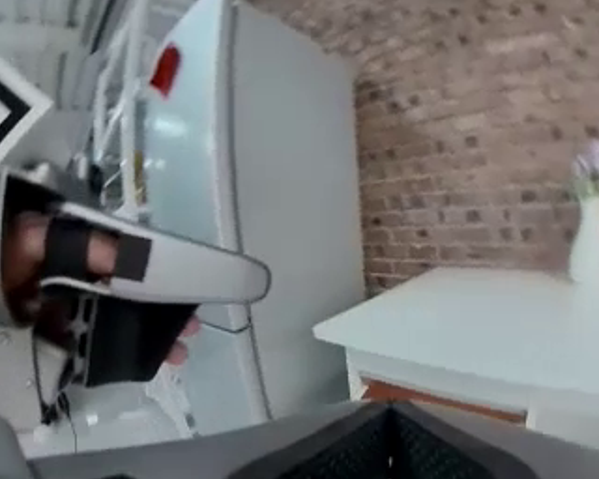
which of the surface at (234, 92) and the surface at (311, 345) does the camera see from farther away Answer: surface at (311, 345)
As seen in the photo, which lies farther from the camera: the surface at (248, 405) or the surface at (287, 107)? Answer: surface at (287, 107)
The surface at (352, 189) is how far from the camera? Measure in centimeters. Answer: 98.8
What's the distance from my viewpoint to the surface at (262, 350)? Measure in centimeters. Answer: 69.9
